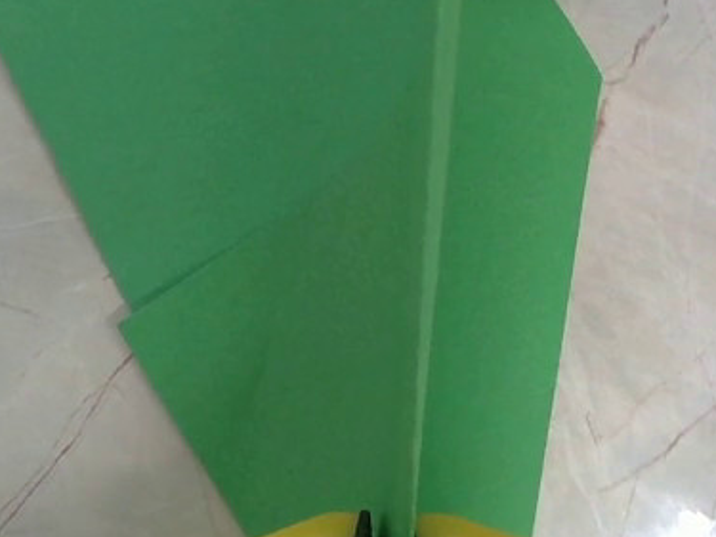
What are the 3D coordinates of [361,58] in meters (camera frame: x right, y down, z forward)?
(0.001, -0.038, 0.137)

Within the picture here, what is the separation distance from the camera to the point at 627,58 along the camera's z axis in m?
0.151

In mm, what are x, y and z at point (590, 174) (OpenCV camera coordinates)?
(44, -18, 141)

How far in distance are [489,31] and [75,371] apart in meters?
0.097

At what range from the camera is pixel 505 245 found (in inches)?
5.19

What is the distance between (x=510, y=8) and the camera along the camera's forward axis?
0.148 m

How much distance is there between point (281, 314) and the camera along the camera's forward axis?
12.0 centimetres

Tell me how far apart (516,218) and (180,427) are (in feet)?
0.221

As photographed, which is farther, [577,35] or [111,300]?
[577,35]

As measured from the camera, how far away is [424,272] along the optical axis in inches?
4.95

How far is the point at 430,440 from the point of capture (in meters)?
0.120

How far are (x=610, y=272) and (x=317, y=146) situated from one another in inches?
2.27

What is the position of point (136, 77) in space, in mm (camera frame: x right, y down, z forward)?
(-38, -32, 128)

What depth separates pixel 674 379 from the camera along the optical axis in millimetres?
132

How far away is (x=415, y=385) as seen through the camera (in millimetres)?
119

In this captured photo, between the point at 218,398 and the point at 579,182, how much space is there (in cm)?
7.7

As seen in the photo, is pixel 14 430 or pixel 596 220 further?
pixel 596 220

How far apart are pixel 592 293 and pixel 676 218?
2.5 centimetres

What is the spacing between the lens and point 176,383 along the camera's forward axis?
0.116 m

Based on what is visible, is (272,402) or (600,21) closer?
(272,402)
